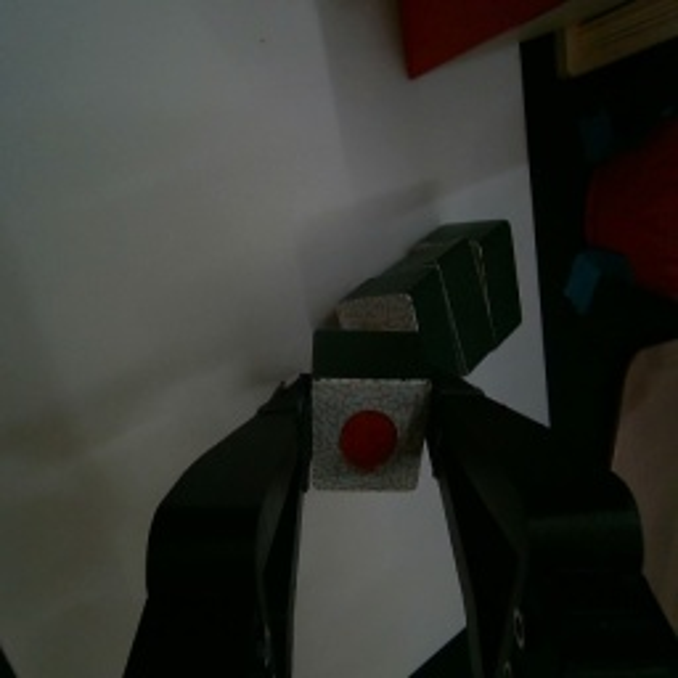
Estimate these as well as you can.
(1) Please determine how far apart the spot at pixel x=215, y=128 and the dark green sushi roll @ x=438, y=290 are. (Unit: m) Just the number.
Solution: 0.101
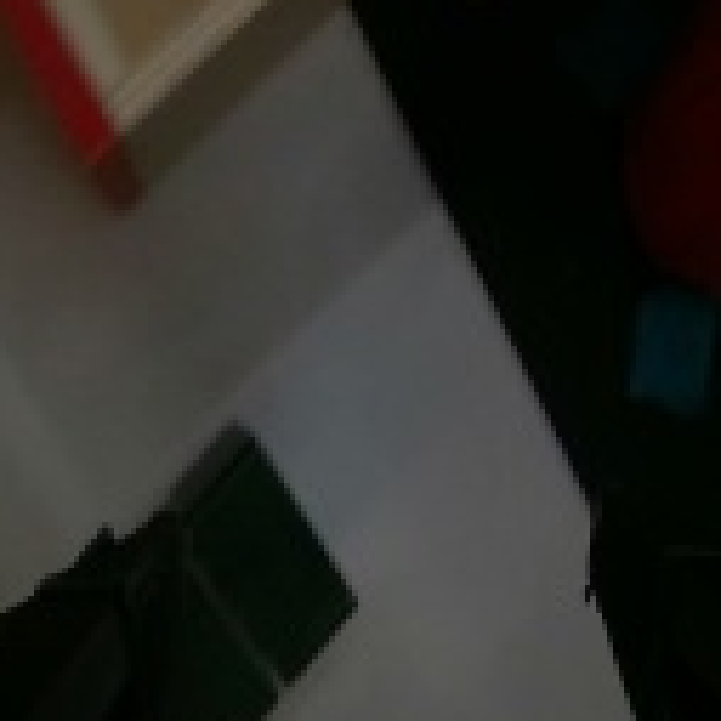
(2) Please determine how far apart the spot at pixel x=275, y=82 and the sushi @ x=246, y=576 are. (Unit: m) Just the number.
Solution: 0.093
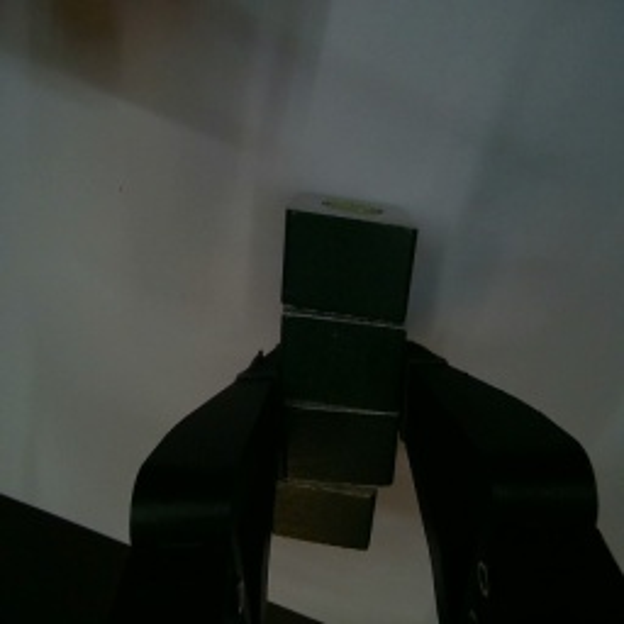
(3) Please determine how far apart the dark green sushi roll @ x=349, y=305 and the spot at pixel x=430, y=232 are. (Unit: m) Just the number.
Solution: 0.057
